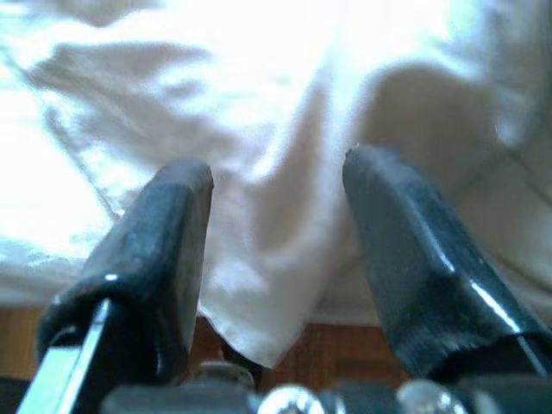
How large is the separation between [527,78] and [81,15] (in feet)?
0.76

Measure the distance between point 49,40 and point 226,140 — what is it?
0.540 feet

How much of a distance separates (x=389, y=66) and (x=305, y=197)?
6.0cm

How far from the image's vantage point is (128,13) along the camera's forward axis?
0.17 meters

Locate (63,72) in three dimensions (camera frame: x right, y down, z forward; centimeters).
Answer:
(-14.0, -8.6, 22.9)

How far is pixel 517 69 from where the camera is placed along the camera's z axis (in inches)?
5.67

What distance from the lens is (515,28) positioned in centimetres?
13.9

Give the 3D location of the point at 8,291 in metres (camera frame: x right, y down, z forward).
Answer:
(-0.221, 0.075, 0.286)

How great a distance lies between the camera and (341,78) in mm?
128

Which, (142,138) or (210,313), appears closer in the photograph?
(142,138)

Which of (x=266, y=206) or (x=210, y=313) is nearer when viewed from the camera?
(x=266, y=206)

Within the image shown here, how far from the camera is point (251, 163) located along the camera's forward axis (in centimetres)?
15.2

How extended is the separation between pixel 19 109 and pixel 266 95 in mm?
250

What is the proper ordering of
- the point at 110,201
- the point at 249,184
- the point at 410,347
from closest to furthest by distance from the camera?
1. the point at 410,347
2. the point at 249,184
3. the point at 110,201

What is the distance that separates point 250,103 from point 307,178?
40 mm

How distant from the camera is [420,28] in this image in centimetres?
12.5

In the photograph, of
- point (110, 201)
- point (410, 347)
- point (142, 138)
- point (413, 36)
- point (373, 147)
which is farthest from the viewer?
point (110, 201)

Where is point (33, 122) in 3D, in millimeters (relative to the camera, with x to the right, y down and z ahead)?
(-196, -64, 280)

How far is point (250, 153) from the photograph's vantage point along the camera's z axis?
0.15 meters

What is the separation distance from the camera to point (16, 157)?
277 mm

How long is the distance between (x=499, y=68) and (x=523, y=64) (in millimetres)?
18

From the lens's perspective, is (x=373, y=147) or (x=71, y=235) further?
(x=71, y=235)

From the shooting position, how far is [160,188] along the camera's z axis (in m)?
0.07
